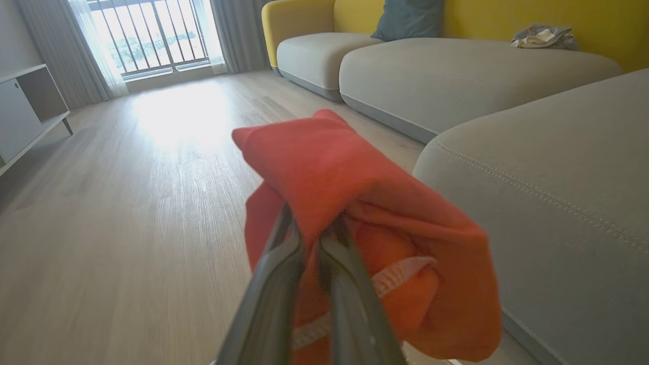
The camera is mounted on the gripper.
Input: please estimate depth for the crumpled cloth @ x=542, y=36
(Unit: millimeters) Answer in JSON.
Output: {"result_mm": 956}
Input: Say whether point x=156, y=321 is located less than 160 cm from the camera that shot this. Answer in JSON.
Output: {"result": true}
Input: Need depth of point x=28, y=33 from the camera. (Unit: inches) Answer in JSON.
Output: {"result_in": 86.6}
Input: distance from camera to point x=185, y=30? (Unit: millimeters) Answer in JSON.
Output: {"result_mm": 2875}
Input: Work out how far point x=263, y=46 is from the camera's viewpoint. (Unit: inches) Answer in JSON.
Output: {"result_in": 121.5}
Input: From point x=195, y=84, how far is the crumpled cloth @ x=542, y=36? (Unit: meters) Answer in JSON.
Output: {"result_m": 2.735}
